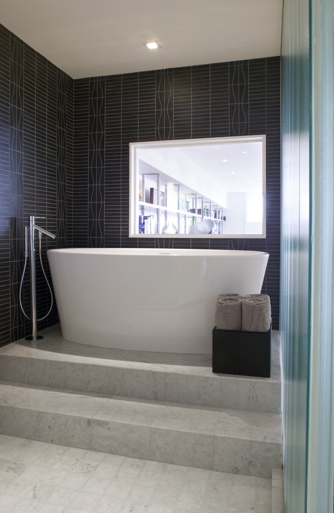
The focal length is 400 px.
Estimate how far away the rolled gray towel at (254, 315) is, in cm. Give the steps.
Edges: (257, 294), (257, 332)
True span ~ 21.7 cm
Span in the image = 332 - 294 = 38 px
Distance from the camera = focal length * true span / span in the image = 400 * 21.7 / 38 = 228.4 cm
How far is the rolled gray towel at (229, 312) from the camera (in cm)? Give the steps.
Edges: (228, 294), (228, 330)
True span ~ 20.9 cm
Span in the image = 330 - 294 = 36 px
Distance from the camera = focal length * true span / span in the image = 400 * 20.9 / 36 = 232.2 cm
